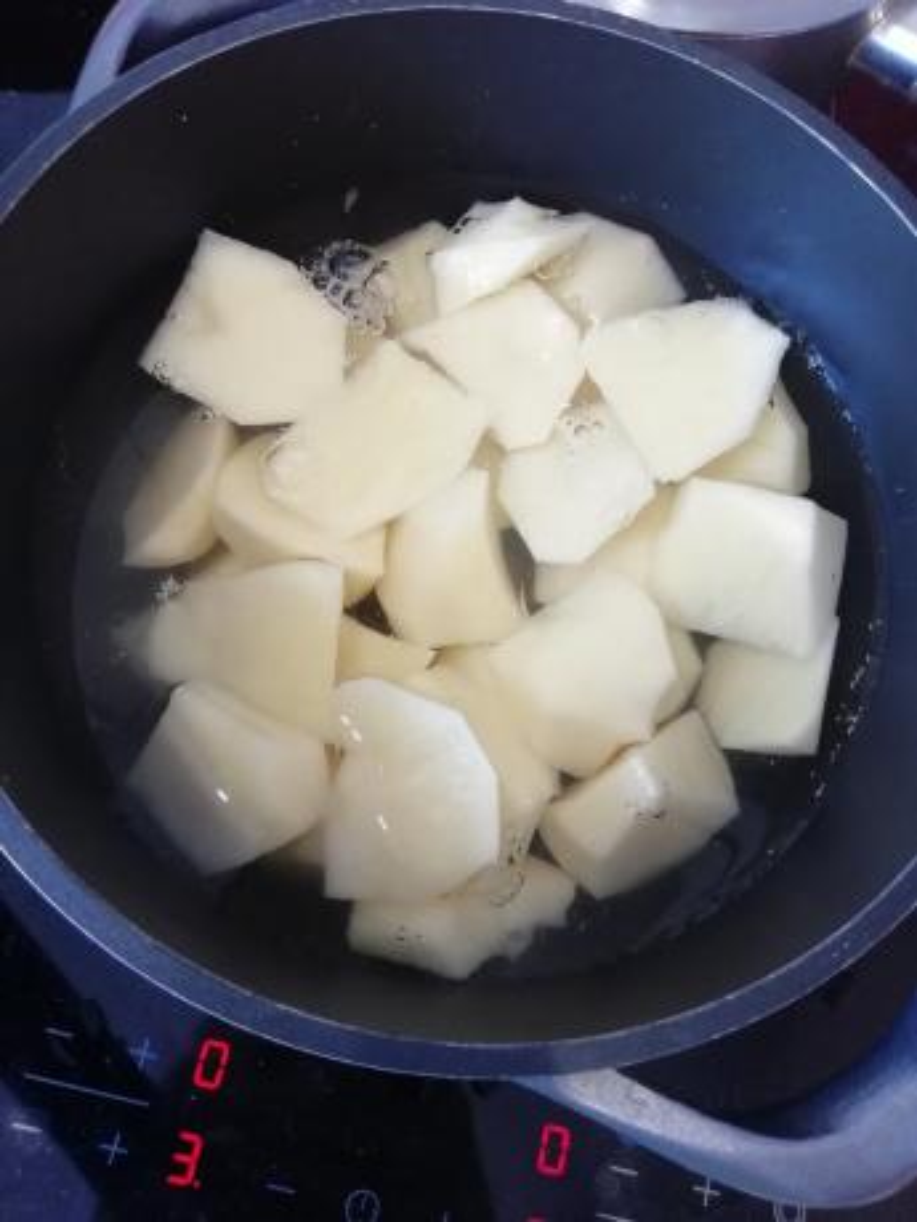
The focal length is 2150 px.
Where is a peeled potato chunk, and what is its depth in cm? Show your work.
Position in the image: (407, 798)
Edge pixels: (400, 689), (413, 899)
Size in the image = √((413 − 400)² + (899 − 689)²) = 210 px
Physical size ≈ 5.0 cm
Depth = focal length × physical size ÷ size in the image = 2150 × 5.0 ÷ 210 = 51.2 cm
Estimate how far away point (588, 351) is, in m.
0.550
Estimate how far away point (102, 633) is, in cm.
54.8
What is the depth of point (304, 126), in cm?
54.2
